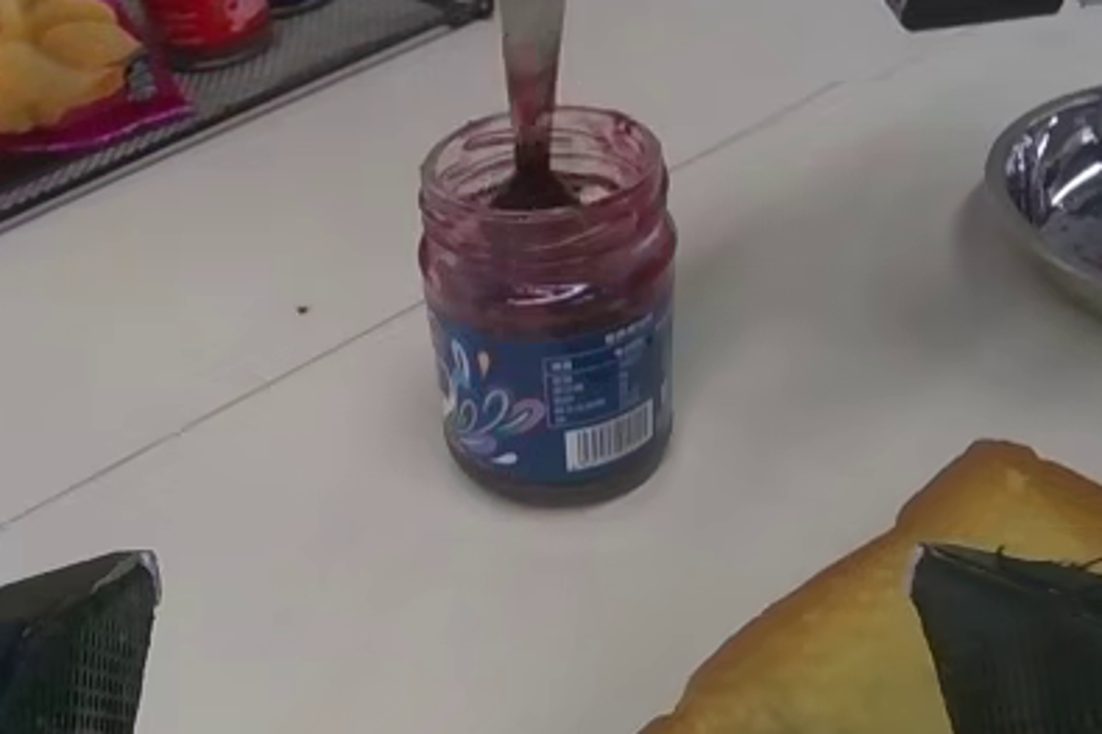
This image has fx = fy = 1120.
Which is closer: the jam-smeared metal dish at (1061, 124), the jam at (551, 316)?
jam
